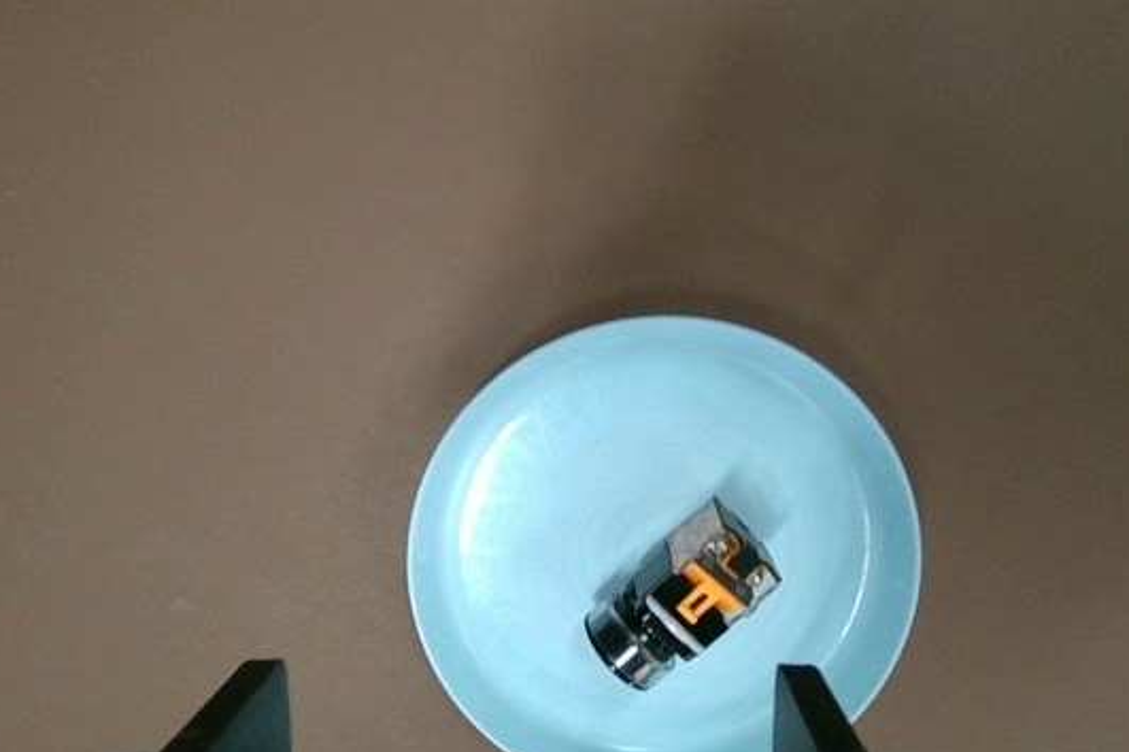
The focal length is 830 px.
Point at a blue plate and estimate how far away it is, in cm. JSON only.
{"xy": [636, 419], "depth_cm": 30.0}
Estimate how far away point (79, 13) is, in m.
0.28
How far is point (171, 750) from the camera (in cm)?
11.7
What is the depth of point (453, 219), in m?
0.29
